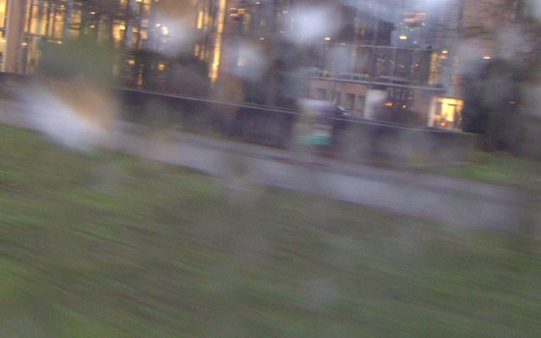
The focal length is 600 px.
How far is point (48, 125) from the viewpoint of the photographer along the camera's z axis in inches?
545

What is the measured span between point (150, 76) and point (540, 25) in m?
23.6

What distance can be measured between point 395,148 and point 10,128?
25.3ft

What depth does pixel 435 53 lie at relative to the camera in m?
16.6

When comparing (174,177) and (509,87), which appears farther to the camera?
(509,87)

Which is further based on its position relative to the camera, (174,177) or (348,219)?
(174,177)

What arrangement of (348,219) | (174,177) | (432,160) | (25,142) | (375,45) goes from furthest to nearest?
(375,45) > (432,160) > (25,142) > (174,177) > (348,219)

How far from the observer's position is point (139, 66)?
26.9 metres

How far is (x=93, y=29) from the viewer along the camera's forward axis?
93.7 ft

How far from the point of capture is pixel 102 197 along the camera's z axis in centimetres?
699

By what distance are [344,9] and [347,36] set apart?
3.95 feet

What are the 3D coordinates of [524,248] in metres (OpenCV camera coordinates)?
(2.16, 0.66, 4.96)

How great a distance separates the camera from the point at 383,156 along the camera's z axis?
12964 millimetres

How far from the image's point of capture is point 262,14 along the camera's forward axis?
70.1 feet

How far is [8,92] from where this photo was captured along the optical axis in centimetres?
2158

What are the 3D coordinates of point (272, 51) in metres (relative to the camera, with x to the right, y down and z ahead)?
(0.09, -4.23, 22.22)

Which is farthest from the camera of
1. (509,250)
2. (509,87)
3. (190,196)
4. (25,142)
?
(509,87)

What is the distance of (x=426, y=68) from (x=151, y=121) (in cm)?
819

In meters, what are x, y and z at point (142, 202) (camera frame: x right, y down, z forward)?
(-1.42, 0.35, 6.92)

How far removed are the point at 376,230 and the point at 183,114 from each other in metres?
11.2

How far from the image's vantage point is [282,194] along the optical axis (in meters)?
7.73

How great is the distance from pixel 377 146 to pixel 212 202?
6692mm

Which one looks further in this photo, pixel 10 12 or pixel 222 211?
pixel 10 12
